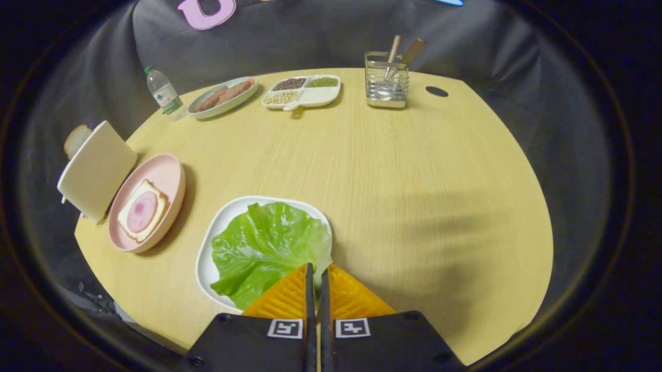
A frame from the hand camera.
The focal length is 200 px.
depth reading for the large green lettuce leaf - 16.0cm
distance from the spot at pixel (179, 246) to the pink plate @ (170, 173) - 16.6cm
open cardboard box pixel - no open cardboard box visible
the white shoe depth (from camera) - white shoe not visible
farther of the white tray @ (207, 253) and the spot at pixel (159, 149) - the spot at pixel (159, 149)
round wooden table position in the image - (413, 192)
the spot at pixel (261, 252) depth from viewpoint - 15.7cm
